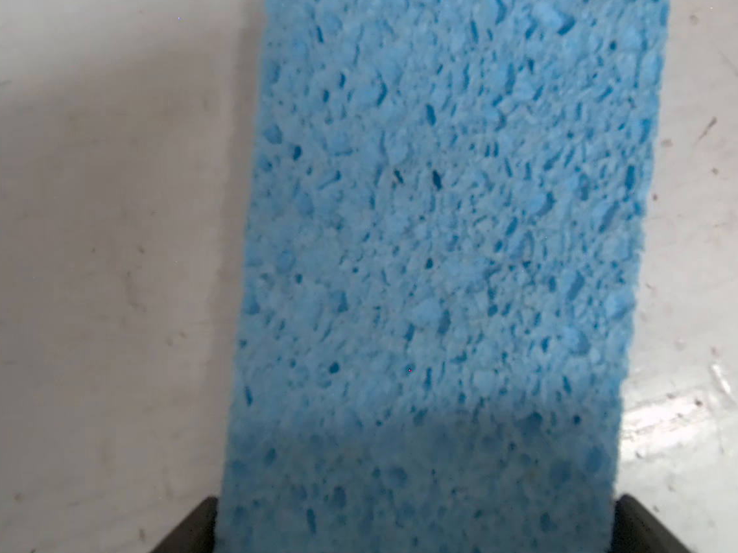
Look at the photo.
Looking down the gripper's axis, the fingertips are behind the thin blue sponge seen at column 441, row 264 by 1.2 cm.
